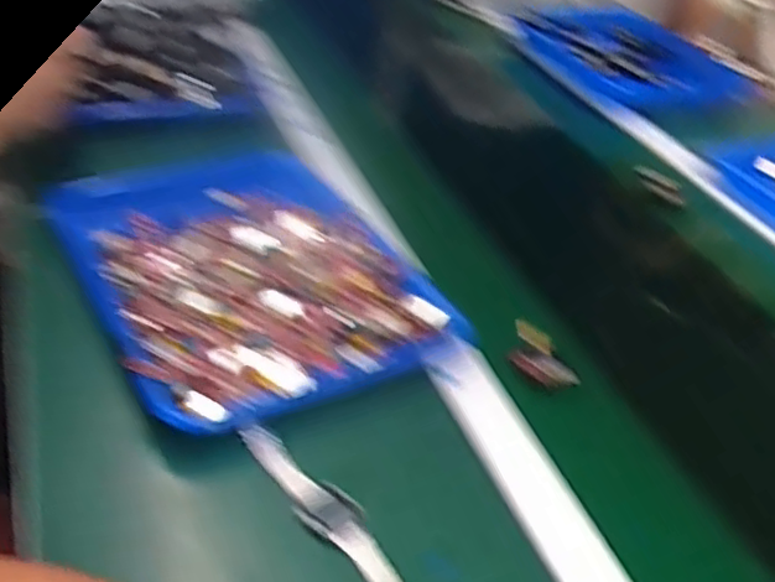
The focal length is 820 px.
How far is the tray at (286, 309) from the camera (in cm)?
71.4
